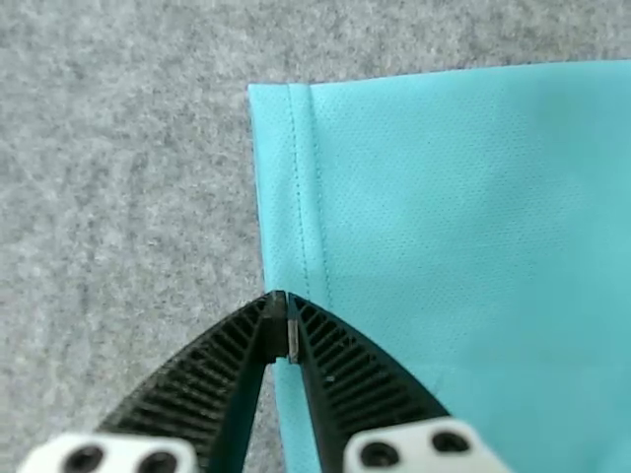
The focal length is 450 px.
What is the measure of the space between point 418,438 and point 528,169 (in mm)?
101

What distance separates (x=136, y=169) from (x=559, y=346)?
0.145m

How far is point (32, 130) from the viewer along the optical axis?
145 millimetres

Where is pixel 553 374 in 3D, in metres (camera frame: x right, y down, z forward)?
(0.077, 0.044, 0.139)

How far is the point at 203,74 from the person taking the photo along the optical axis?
14.7 centimetres

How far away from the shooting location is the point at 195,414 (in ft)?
0.270

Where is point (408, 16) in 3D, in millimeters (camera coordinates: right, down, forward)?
(35, -72, 151)

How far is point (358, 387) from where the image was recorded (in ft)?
0.285

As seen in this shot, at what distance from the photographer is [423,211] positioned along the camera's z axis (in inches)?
5.56

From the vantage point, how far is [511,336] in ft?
0.458

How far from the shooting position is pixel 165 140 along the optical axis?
5.75 inches

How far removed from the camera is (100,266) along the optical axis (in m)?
0.145

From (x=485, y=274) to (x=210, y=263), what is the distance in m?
0.087

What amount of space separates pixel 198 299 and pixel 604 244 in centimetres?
12.9

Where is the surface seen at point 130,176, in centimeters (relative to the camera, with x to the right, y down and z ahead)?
(-5.6, -1.8, 14.6)

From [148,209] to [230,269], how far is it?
3.3 centimetres

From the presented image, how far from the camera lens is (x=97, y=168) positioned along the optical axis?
145 mm

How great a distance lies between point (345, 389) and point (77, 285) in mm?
101
